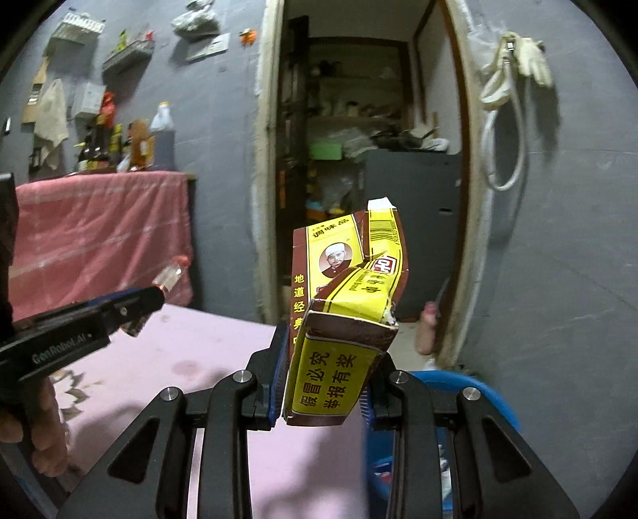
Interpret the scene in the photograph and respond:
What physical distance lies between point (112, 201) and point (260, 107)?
512 millimetres

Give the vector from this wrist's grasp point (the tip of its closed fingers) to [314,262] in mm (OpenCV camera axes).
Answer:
(-3, -39, 19)

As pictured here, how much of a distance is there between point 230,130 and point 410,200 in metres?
0.80

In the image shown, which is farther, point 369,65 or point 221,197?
point 369,65

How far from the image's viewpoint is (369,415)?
0.07m

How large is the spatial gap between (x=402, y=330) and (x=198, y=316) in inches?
40.98

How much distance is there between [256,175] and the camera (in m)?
0.70

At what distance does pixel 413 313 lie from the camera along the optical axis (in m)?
1.19

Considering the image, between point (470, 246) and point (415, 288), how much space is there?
0.46m

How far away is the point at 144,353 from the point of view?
250mm

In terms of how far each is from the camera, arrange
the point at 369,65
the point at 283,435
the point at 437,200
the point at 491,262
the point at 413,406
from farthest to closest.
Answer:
the point at 369,65
the point at 437,200
the point at 491,262
the point at 283,435
the point at 413,406

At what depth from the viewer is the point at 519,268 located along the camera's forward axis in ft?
1.91

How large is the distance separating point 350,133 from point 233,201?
1.37m

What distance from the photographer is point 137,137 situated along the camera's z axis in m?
0.54

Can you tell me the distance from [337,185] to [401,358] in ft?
4.39

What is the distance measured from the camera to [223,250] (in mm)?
777

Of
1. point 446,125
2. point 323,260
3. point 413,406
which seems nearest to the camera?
point 413,406

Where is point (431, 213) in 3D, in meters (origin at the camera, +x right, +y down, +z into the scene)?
(0.532, -0.244, 1.036)

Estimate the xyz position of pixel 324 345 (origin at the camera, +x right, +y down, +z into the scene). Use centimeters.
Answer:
(0.2, 2.4, 7.1)

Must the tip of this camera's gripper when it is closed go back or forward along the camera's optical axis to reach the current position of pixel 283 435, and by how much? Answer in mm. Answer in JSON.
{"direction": "forward", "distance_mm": 42}

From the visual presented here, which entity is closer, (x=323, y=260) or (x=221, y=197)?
(x=323, y=260)

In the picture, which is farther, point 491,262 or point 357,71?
point 357,71

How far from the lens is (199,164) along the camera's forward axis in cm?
69.3

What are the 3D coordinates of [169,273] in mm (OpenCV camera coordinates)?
(-114, 6, 167)

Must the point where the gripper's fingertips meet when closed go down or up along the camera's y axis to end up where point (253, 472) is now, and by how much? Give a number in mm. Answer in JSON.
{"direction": "down", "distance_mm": 119}

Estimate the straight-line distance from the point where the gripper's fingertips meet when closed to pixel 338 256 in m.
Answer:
0.05

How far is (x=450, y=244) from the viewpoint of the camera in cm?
106.8
